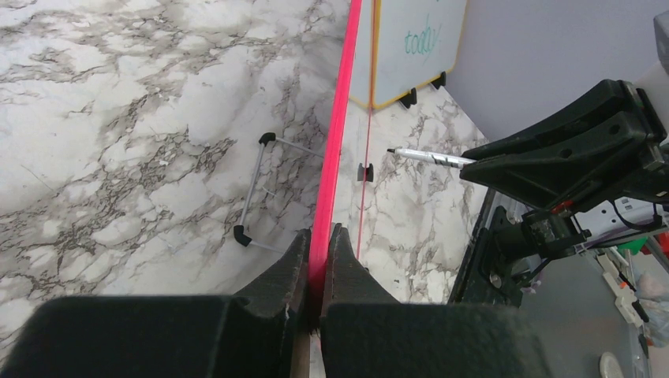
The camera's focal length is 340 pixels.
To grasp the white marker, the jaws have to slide right.
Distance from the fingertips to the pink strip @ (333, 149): 4 centimetres.
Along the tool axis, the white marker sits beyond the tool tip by 13 centimetres.
